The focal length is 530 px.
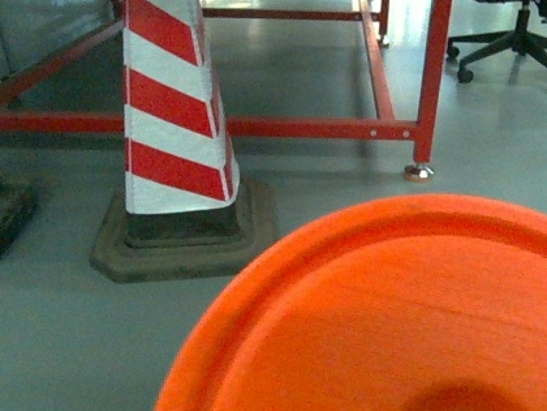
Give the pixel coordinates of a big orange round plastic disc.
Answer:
(465, 367)

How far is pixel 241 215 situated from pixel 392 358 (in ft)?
3.470

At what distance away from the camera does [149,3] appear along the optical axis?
902mm

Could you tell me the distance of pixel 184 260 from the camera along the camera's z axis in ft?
3.397

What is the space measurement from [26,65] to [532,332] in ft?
6.996

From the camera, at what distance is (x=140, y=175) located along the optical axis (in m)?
1.018

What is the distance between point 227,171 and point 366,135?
41.4 centimetres

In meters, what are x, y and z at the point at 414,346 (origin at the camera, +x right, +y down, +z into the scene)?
(0.021, 0.021, 0.076)

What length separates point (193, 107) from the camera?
0.974 m

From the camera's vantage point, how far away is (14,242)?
116.9 centimetres

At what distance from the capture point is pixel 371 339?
0.078 metres

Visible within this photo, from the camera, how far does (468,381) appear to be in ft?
0.237

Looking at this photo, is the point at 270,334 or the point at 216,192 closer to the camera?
the point at 270,334

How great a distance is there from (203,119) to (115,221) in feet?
1.116

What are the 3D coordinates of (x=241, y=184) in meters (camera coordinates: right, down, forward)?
(-0.076, -0.050, 1.270)

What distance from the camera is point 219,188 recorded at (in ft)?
3.414

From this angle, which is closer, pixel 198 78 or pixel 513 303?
pixel 513 303
